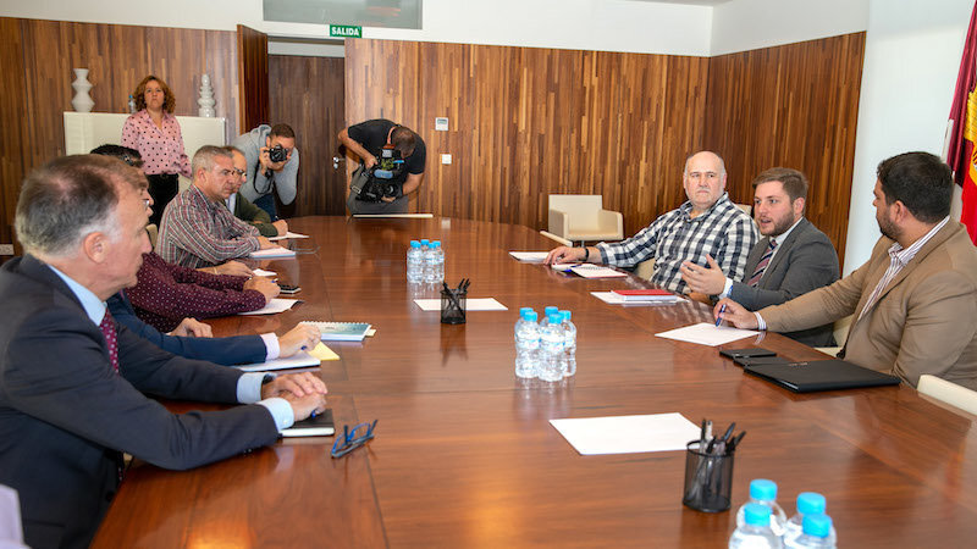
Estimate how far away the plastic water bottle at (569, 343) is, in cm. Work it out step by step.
Opposite edges: (566, 309), (573, 375)
Real size ≈ 18.5 cm
Apparent size = sqrt((573 - 566)^2 + (375 - 309)^2) = 66 px
Focal length ≈ 770 px
Depth = focal length * real size / apparent size = 770 * 18.5 / 66 = 215.8 cm
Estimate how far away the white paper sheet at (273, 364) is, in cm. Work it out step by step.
Opposite edges: (235, 367), (319, 359)
Real size ≈ 23.1 cm
Apparent size = sqrt((319 - 235)^2 + (367 - 359)^2) = 84 px
Depth = focal length * real size / apparent size = 770 * 23.1 / 84 = 211.8 cm
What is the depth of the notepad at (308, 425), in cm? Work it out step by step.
Opposite edges: (280, 432), (334, 423)
Real size ≈ 11.7 cm
Apparent size = sqrt((334 - 280)^2 + (432 - 423)^2) = 55 px
Depth = focal length * real size / apparent size = 770 * 11.7 / 55 = 163.8 cm
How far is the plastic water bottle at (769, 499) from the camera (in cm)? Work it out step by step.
Opposite edges: (775, 482), (775, 534)
Real size ≈ 7.3 cm
Apparent size = 534 - 482 = 52 px
Depth = focal length * real size / apparent size = 770 * 7.3 / 52 = 108.1 cm
